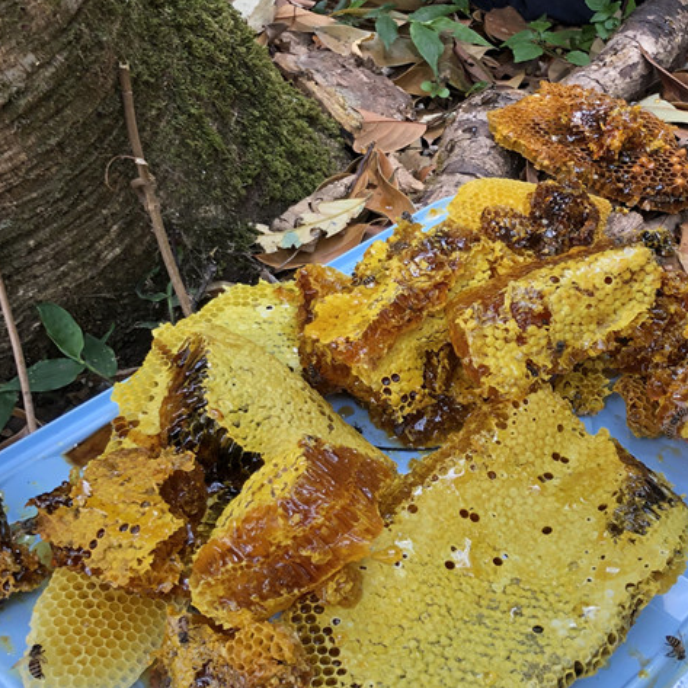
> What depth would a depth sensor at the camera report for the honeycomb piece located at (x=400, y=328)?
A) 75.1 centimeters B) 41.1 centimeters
A)
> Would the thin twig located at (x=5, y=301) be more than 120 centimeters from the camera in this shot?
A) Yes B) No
B)
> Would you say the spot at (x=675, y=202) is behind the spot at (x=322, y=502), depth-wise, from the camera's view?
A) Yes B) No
A)
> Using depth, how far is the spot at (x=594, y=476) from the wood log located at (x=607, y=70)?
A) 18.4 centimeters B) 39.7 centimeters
B)
